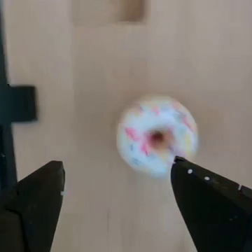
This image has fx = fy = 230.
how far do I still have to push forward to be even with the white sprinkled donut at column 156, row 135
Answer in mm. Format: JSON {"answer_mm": 29}
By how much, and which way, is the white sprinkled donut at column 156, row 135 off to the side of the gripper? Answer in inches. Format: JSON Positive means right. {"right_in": 1.0}
